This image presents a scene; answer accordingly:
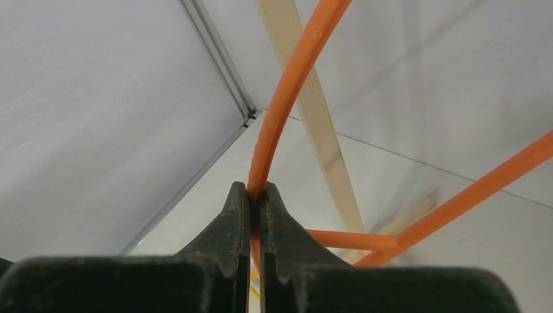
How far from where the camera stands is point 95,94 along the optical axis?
0.611m

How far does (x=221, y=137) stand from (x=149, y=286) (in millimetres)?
840

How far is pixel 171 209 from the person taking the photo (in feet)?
2.422

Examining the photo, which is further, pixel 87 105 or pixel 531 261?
pixel 87 105

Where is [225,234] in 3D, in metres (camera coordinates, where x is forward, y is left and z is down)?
(0.090, 0.013, 0.020)

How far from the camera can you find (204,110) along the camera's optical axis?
79.6cm

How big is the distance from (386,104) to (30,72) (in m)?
0.563

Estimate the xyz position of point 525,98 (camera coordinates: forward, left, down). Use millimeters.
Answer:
(401, -278, -65)

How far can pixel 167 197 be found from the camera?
80.5 centimetres

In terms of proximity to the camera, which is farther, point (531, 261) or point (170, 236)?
point (170, 236)

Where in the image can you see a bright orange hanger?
(306, 50)

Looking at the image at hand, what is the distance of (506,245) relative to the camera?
1.607 feet

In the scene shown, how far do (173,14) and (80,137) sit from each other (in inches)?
11.41

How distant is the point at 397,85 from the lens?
20.08 inches

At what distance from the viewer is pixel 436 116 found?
509 millimetres

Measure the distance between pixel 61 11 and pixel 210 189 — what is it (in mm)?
412

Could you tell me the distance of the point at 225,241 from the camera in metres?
0.085
